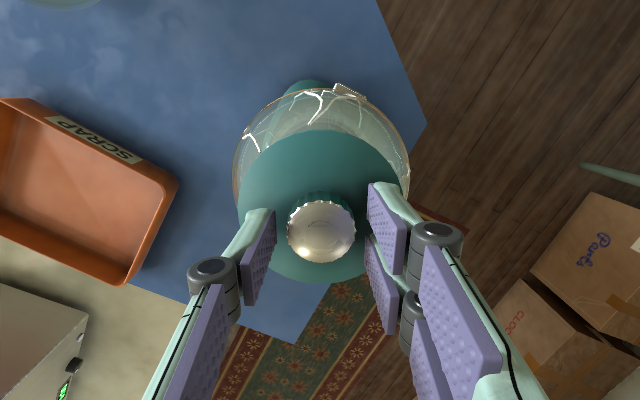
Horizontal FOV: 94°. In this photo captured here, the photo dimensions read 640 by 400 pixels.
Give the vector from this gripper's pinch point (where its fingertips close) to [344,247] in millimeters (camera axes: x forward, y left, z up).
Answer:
(8, -11, -3)

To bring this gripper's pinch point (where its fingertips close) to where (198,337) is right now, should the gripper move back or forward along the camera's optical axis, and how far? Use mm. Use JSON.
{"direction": "back", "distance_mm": 60}

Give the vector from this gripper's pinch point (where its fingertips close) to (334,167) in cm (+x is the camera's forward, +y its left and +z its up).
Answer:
(1.3, -0.6, 3.4)

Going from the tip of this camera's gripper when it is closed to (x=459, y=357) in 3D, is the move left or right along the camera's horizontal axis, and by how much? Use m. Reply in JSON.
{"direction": "right", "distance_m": 0.026}

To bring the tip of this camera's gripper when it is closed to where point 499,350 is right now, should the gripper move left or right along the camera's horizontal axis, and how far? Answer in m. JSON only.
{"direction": "right", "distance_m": 0.030}

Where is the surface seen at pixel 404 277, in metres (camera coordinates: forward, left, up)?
(0.112, -0.032, -0.029)

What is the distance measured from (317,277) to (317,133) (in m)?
0.08

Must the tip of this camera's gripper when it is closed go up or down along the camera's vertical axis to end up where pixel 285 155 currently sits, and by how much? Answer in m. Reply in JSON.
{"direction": "up", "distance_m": 0.040}

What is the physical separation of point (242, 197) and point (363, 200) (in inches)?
2.43

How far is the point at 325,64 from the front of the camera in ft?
1.10

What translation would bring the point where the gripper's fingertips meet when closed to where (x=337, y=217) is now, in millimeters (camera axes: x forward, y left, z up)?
(3, -7, 11)

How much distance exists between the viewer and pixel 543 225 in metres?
1.34

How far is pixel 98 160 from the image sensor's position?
0.37 meters

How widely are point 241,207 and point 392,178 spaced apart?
0.08 m

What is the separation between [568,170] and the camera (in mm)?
1255

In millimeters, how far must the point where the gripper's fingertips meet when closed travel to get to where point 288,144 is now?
50

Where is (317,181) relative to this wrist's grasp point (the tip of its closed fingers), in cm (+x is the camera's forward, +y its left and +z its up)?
(1.5, 0.2, 2.8)

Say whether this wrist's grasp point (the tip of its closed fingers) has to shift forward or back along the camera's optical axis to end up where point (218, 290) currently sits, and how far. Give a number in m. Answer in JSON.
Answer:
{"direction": "back", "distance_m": 0.044}

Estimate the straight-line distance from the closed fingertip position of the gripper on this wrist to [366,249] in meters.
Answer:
0.03

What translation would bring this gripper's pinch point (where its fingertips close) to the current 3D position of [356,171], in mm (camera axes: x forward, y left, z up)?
(14, -17, 33)
